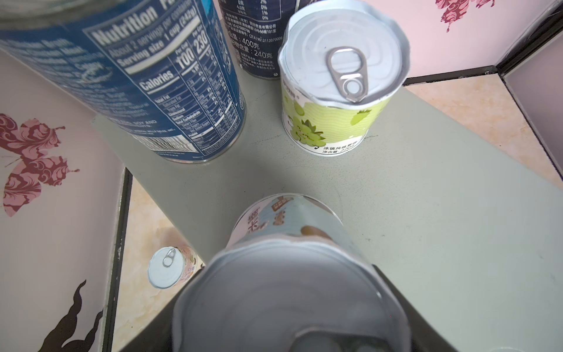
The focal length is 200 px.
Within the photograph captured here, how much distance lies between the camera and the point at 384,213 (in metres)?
0.143

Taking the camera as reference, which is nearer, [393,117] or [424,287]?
[424,287]

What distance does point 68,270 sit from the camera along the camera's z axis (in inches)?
16.27

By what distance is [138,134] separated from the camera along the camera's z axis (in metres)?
0.116

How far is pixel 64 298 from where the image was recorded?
401 mm

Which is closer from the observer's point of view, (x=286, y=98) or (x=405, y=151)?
(x=286, y=98)

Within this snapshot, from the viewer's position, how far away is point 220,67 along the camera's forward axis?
0.109m

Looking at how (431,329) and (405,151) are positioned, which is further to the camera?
(405,151)

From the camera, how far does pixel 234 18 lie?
0.140 meters

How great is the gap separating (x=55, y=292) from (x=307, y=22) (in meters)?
0.621

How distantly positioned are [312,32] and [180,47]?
0.251 ft

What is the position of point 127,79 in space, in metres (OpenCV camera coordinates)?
(-0.062, -0.032, 0.077)

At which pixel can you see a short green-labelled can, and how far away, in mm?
[335, 91], 106 mm

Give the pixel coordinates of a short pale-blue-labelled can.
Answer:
[286,232]

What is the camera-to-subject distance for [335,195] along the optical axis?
14.9 centimetres

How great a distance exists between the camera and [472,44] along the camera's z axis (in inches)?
22.40

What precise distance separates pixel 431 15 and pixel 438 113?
49.2 cm

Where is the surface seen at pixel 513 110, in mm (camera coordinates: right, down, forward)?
(660, -152, 566)

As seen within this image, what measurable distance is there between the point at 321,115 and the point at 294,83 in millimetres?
22
